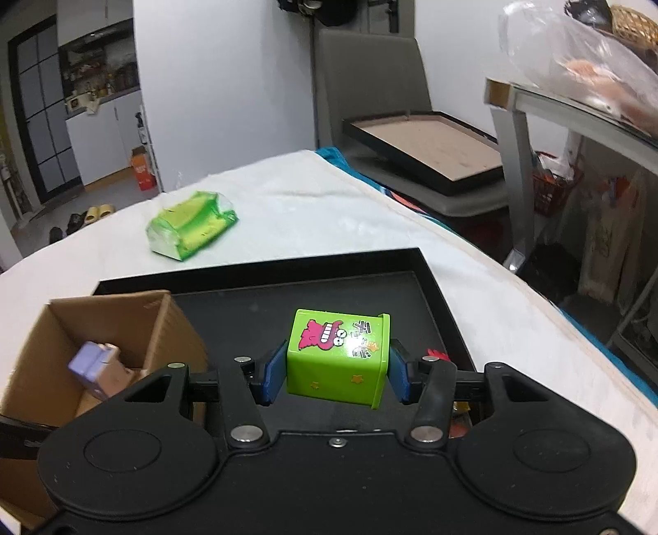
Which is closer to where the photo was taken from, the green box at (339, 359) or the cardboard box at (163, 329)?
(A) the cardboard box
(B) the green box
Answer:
B
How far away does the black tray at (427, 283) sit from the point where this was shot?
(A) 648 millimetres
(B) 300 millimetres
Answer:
B
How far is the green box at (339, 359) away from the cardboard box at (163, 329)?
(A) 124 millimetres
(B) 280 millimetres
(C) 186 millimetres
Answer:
A
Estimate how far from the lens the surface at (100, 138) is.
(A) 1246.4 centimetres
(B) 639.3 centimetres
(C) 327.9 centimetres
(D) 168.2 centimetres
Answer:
D
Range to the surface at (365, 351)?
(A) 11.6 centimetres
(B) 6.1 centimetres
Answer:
A
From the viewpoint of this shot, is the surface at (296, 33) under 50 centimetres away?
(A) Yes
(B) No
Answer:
B
